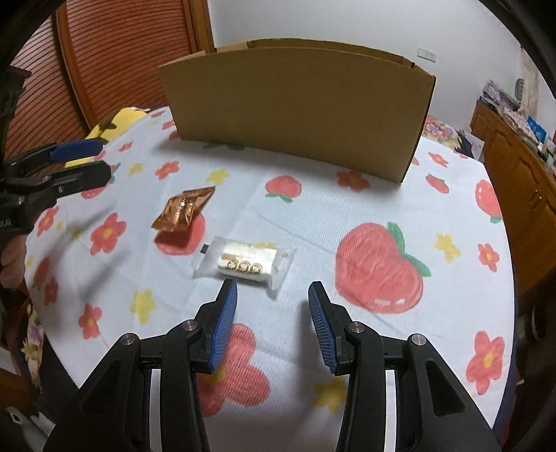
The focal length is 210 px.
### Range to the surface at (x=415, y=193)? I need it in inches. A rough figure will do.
7 inches

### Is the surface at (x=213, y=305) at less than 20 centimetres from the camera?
yes

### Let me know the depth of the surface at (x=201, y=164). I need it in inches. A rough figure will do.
9 inches

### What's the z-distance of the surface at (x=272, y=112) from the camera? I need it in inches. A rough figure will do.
8 inches

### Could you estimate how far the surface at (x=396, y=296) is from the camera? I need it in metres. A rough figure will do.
0.13 metres

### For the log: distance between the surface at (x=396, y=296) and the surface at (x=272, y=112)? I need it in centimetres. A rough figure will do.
20 centimetres

